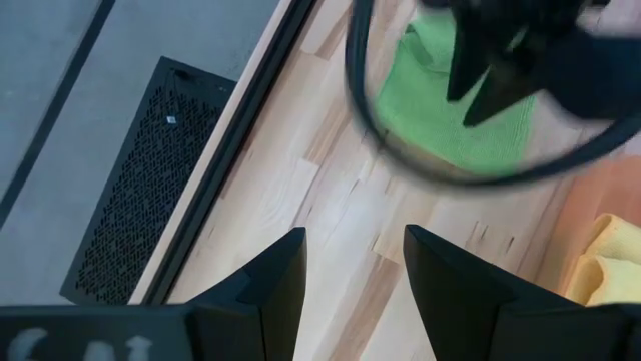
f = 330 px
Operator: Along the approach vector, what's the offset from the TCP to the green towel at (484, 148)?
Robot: 0.233 m more.
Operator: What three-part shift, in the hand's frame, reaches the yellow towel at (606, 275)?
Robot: It's 0.205 m right, 0.094 m down and 0.110 m forward.
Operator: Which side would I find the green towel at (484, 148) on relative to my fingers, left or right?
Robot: The green towel at (484, 148)? right.
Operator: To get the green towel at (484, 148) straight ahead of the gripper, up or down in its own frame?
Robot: In the gripper frame, pointing straight at the green towel at (484, 148) requires the gripper to move down.
